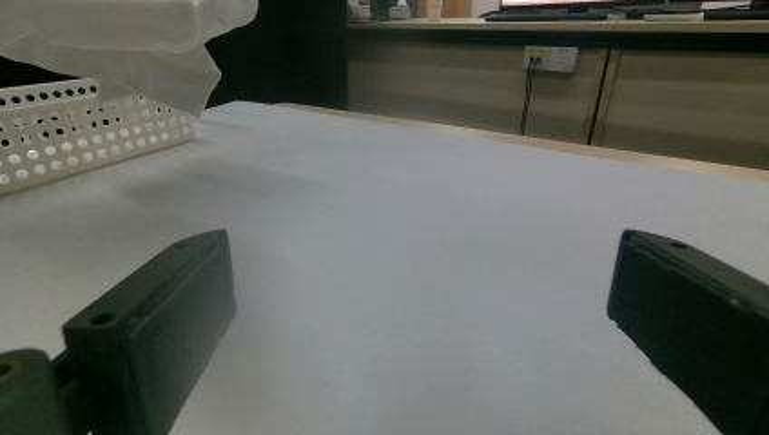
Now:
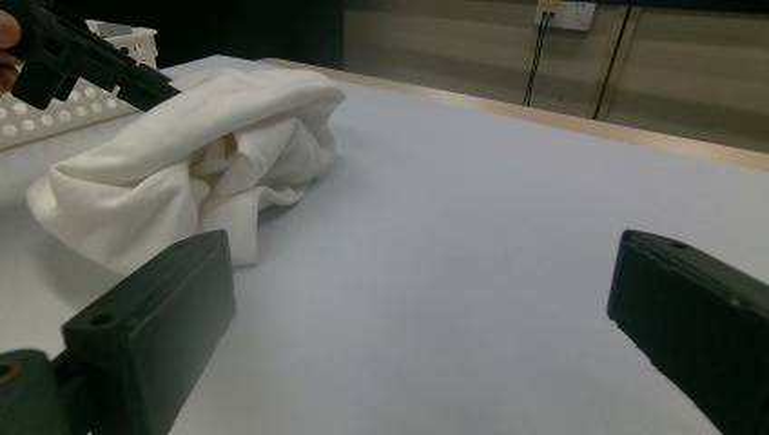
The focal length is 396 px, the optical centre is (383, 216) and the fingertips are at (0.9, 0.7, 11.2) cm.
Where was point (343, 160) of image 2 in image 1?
[350, 178]
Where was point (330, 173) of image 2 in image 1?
[340, 188]
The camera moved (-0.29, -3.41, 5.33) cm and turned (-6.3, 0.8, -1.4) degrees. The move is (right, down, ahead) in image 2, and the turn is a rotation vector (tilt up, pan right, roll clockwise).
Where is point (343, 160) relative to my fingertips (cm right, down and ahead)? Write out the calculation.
Match in image 1: (350, 178)
Lens distortion: small
With the camera's turn undone = (350, 178) rotated by (6.3, -0.8, 1.4) degrees = (345, 132)
Disparity in y = 132 - 160 = -28 px
Pixels from centre = 132 - 216 = -84 px
Depth = (focal length * move down - pixels from centre * move ahead) / disparity = (396 * (-3.41) - (-84) * 5.33) / (-28) = (-1350.36 - (-447.72)) / (-28) = -902.64 / (-28) = 32.2 cm
Right of the camera = (x - centre x) * depth / focal length = (343 - 383) * 32.2 / 396 = -3.3 cm
Down from the camera = (y - centre y) * depth / focal length = (160 - 216) * 32.2 / 396 = -4.6 cm
Offset = (right, down, depth) - fingertips = (-3.3, -4.6, 32.2) - (0.9, 0.7, 11.2) = (-4.2, -5.3, 21.0) cm
Is that point where the fingertips would close? no
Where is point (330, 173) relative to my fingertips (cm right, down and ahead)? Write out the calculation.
Match in image 1: (340, 188)
Lens distortion: small
With the camera's turn undone = (340, 188) rotated by (6.3, -0.8, 1.4) degrees = (335, 143)
Disparity in y = 143 - 173 = -30 px
Pixels from centre = 143 - 216 = -73 px
Depth = (focal length * move down - pixels from centre * move ahead) / disparity = (396 * (-3.41) - (-73) * 5.33) / (-30) = (-1350.36 - (-389.09)) / (-30) = -961.27 / (-30) = 32.0 cm
Right of the camera = (x - centre x) * depth / focal length = (330 - 383) * 32.0 / 396 = -4.3 cm
Down from the camera = (y - centre y) * depth / focal length = (173 - 216) * 32.0 / 396 = -3.5 cm
Offset = (right, down, depth) - fingertips = (-4.3, -3.5, 32.0) - (0.9, 0.7, 11.2) = (-5.2, -4.2, 20.8) cm
Is that point where the fingertips would close? no
